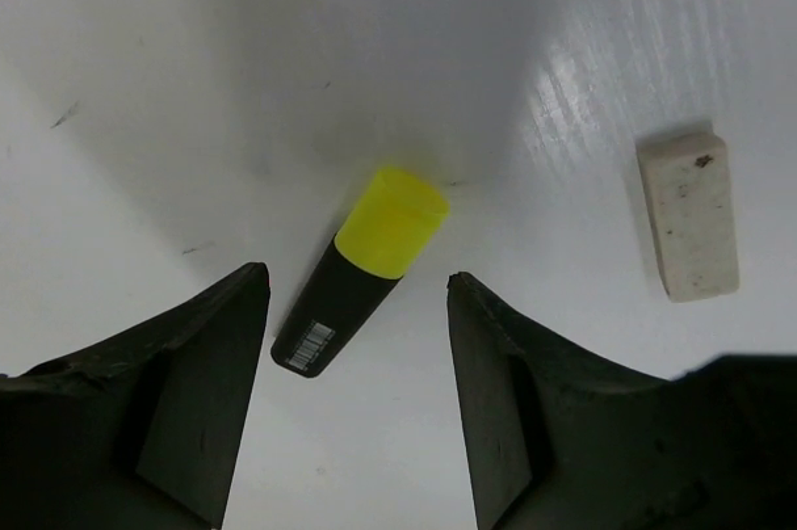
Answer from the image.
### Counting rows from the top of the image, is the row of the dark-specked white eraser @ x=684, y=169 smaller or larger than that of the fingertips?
smaller

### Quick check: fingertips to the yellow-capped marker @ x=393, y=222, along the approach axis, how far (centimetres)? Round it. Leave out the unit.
2

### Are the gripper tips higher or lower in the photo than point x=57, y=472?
higher

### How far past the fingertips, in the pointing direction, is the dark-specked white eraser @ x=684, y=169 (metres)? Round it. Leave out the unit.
0.02

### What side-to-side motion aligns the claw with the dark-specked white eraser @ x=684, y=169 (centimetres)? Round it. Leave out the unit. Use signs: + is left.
-9

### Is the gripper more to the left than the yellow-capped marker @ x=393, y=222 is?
yes

